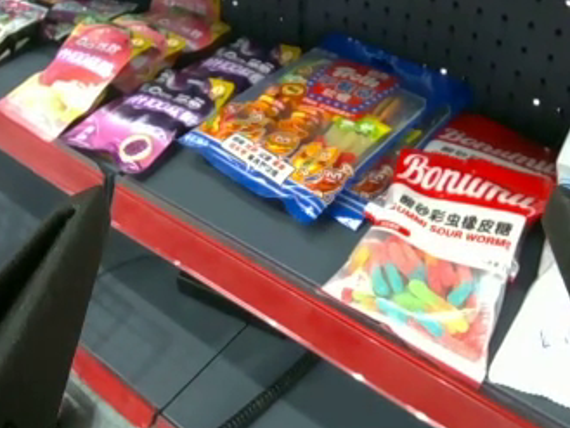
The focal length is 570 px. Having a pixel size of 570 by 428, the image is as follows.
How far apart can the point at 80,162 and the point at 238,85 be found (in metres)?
0.182

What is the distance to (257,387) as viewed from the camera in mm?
845

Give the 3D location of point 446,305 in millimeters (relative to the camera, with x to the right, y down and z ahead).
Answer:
(113, 64, 400)

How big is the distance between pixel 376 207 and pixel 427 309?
0.109 metres

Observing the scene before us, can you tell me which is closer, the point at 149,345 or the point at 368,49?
the point at 368,49

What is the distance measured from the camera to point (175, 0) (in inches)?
31.17

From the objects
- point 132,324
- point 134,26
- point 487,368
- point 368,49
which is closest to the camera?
point 487,368

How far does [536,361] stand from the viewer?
37.4 cm

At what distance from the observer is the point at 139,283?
98.5 cm

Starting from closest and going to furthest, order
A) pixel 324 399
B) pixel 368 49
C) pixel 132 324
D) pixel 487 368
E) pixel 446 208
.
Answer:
pixel 487 368 < pixel 446 208 < pixel 368 49 < pixel 324 399 < pixel 132 324

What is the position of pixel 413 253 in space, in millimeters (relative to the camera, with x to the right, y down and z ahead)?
(96, 29, 426)

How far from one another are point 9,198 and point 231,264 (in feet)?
2.720

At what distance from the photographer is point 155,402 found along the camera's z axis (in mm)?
837

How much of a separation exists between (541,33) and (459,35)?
78 mm

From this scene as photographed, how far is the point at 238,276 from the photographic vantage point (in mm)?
473

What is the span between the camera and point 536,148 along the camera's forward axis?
0.552 meters

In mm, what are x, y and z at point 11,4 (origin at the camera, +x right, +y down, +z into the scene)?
(-350, -270, 748)

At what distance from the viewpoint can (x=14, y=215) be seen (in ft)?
3.618

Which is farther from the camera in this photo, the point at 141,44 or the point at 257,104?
the point at 141,44

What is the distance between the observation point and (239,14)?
0.747m

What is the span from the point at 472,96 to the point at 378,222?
24.2 cm

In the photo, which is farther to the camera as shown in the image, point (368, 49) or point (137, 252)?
point (137, 252)

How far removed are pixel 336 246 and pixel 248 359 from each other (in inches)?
18.28
